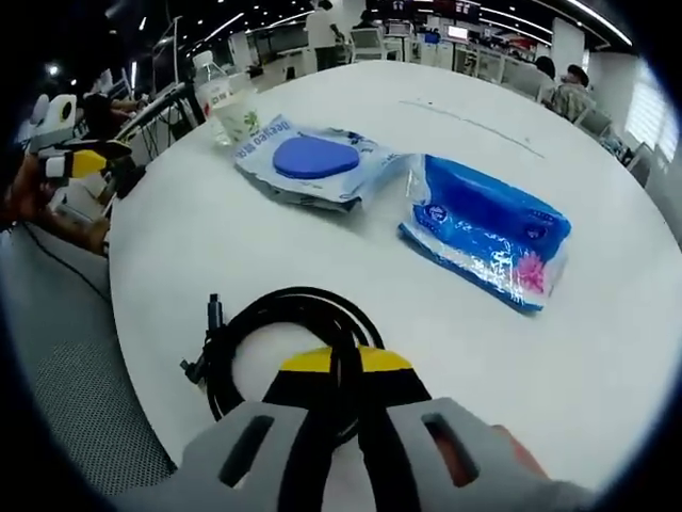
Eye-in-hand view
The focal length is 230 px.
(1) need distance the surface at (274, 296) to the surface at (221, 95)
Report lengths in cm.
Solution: 32.3 centimeters.
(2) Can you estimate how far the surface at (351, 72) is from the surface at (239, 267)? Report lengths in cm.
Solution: 75.4 centimeters.
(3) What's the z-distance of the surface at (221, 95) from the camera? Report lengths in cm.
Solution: 24.5 centimeters.
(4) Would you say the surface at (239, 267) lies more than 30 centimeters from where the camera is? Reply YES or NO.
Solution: NO.
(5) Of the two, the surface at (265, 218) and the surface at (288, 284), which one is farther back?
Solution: The surface at (265, 218).
